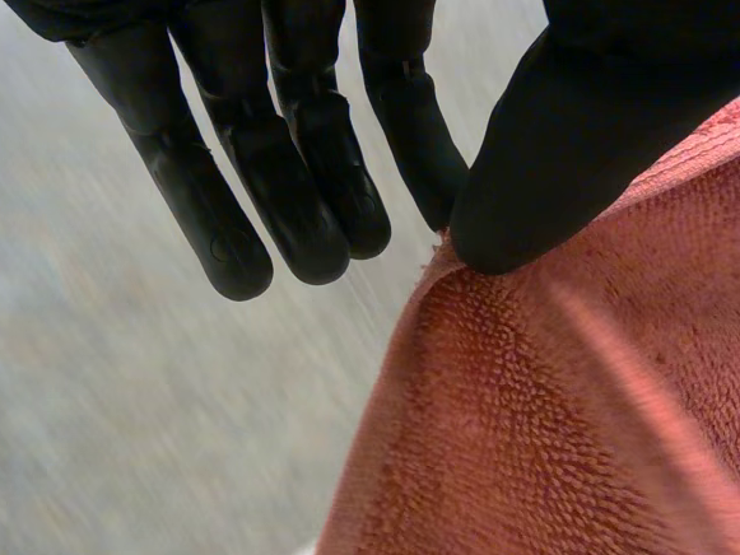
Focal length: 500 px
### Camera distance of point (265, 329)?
Approx. 26.1 inches

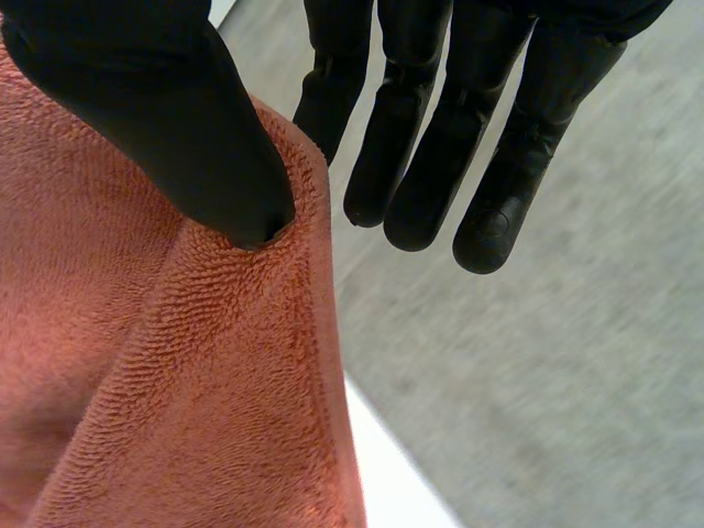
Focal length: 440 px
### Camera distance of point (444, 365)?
Approx. 26.5 inches

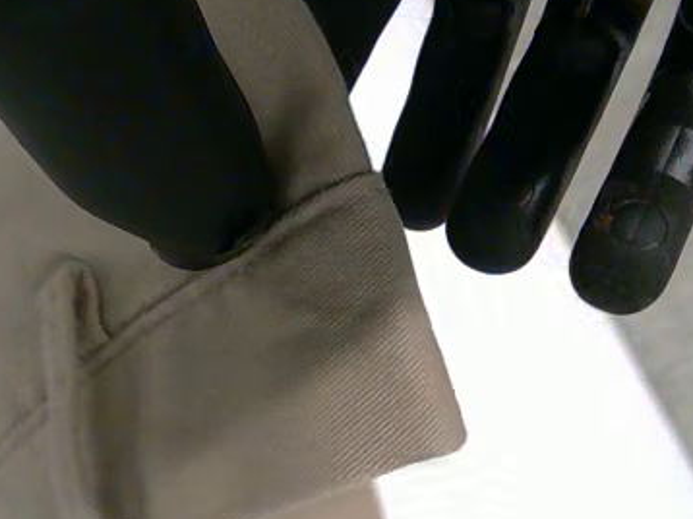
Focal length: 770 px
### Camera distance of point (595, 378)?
Approx. 23.0 inches

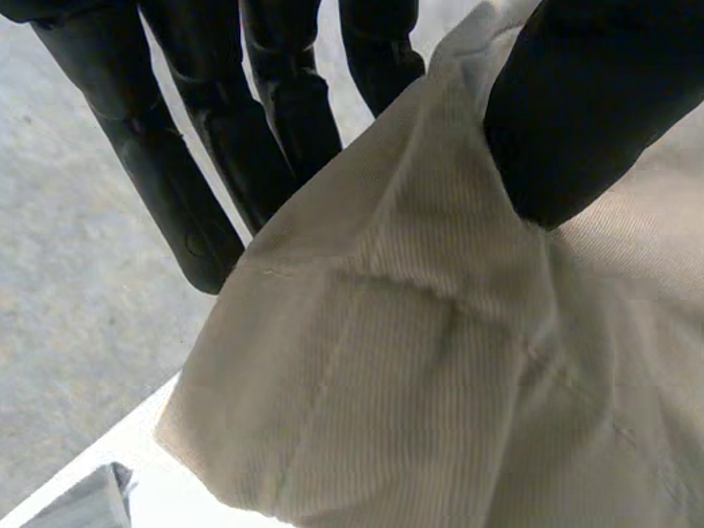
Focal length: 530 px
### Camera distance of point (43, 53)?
Approx. 21.7 inches

